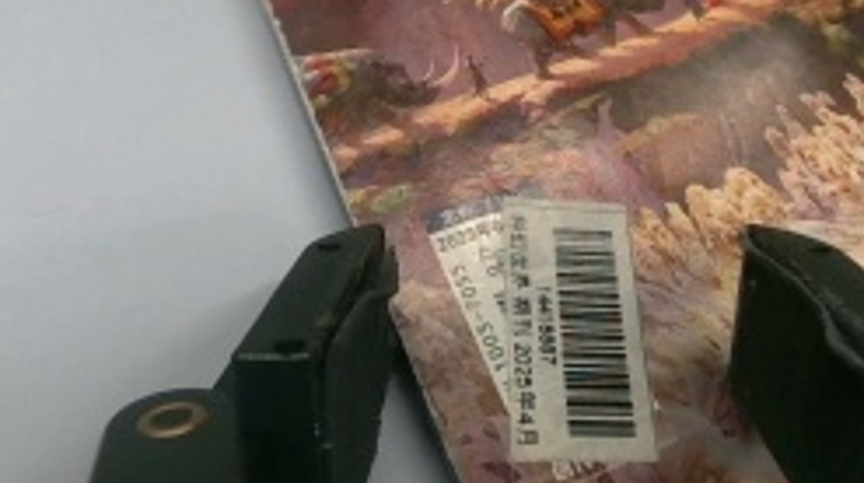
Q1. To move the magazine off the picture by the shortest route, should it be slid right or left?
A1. right

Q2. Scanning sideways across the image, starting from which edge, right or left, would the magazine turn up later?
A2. left

